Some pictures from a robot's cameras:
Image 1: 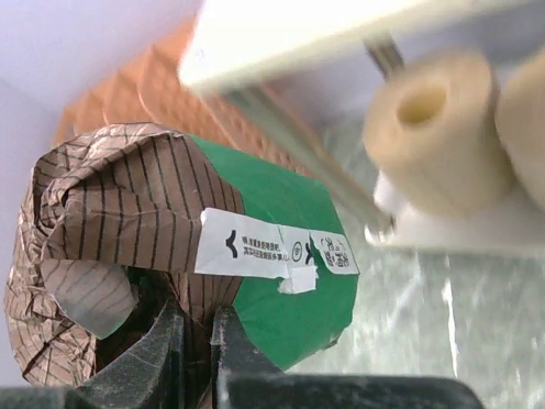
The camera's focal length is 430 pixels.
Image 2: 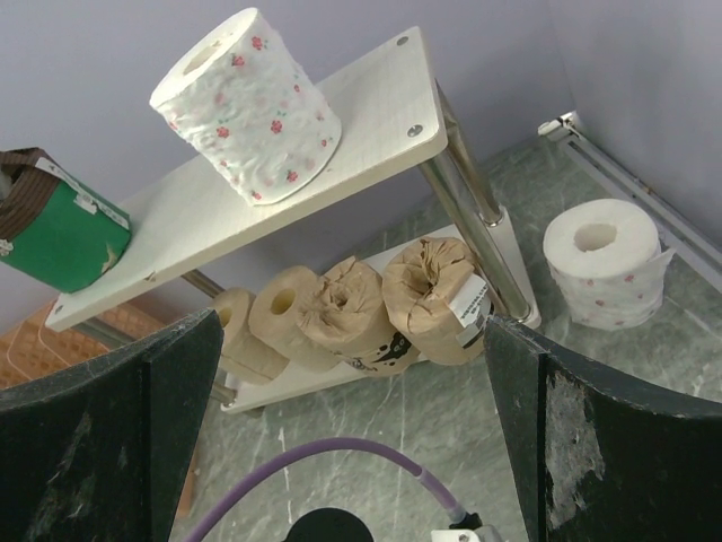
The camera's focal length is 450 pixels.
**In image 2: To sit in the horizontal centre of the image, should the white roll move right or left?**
right

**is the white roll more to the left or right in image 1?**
right

